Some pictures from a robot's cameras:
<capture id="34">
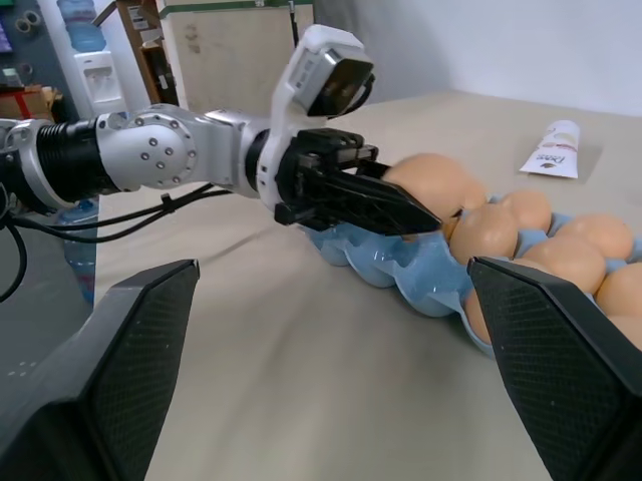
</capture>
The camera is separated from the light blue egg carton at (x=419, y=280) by 26.0 cm.
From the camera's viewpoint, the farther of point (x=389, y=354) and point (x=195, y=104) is point (x=195, y=104).
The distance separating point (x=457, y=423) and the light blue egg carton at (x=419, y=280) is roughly 9.4 cm.
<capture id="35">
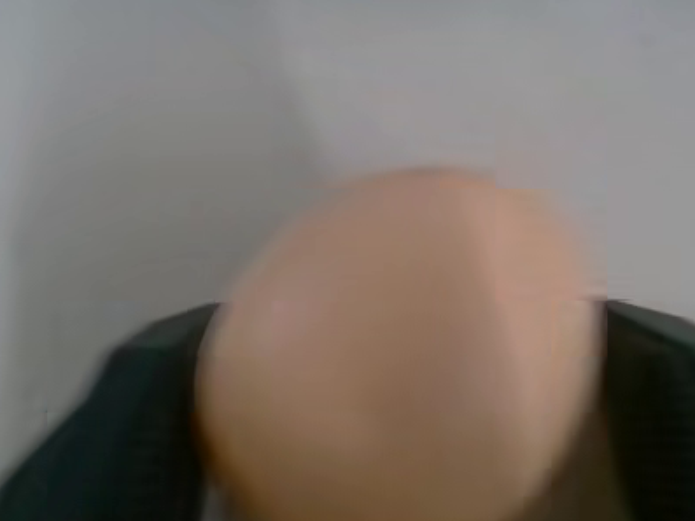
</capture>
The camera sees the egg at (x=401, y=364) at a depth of 7.3 cm.
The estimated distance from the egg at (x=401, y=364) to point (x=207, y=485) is 3.4 cm.
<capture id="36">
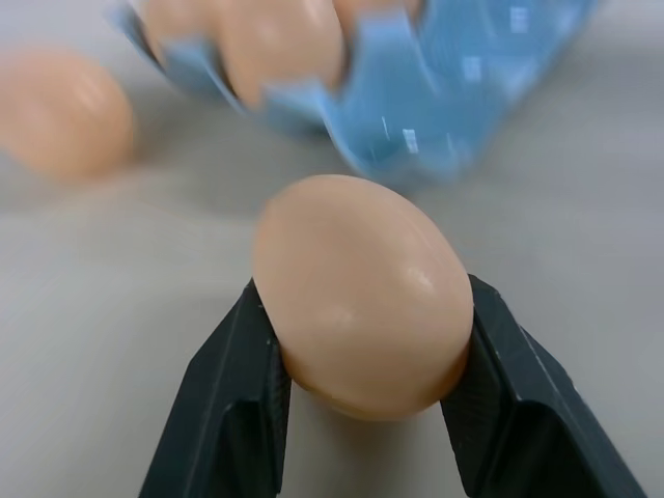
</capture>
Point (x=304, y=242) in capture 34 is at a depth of 35.9 cm.
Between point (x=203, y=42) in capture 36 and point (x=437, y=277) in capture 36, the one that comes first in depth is point (x=437, y=277) in capture 36.
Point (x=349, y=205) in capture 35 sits 8.5 cm from the camera.
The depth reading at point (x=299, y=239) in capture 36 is 7.2 cm.
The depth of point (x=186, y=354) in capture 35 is 7.9 cm.
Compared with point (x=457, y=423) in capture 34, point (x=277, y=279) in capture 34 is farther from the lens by 12.0 cm.
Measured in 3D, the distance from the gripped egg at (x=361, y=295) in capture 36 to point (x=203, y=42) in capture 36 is 12.4 cm.
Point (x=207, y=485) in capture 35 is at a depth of 8.9 cm.
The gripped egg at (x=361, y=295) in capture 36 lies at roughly 6.5 cm from the camera.
